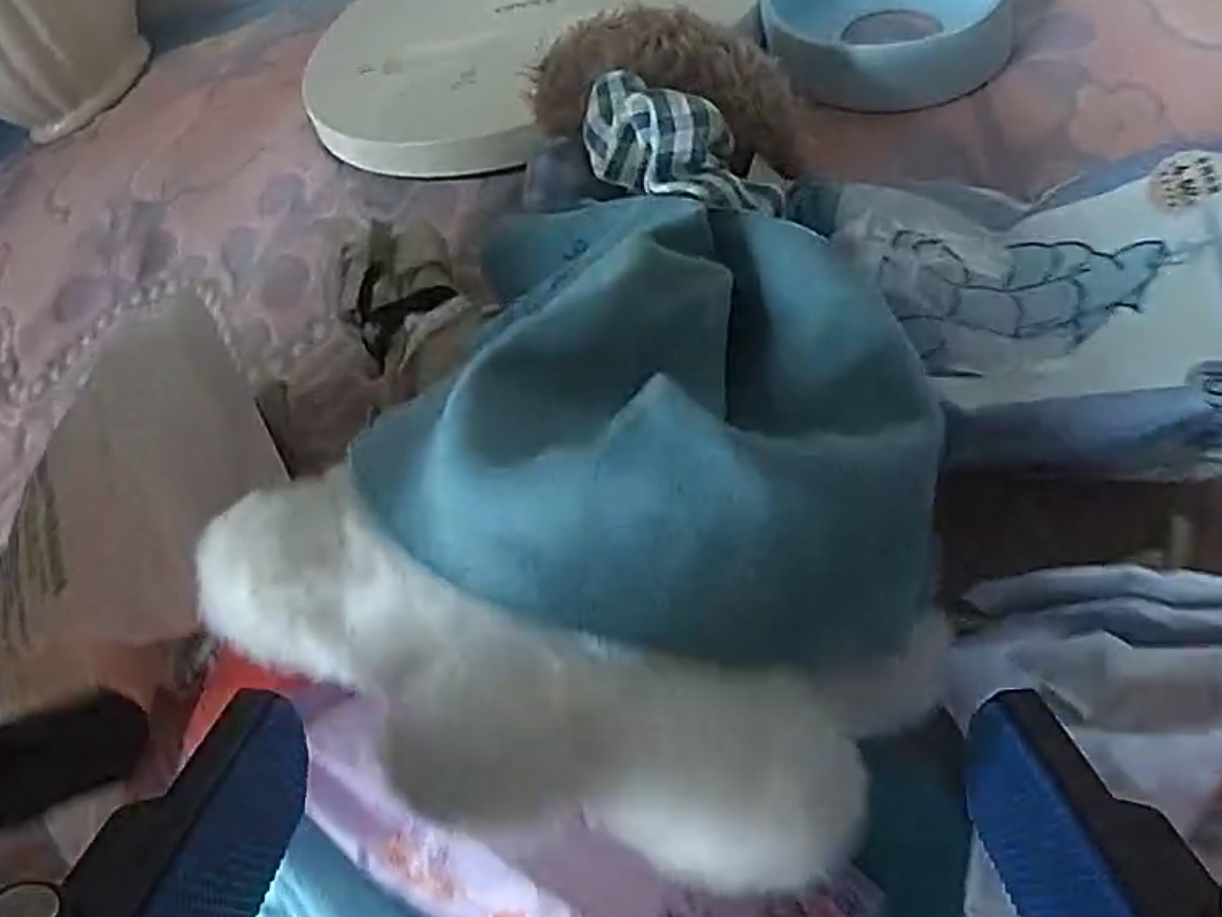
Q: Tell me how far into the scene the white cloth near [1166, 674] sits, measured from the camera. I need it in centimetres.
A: 11.8
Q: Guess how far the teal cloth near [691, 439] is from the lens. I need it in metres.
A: 0.108
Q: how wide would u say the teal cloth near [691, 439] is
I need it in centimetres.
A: 6.2
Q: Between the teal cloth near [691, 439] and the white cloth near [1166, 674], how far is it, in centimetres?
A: 7.4
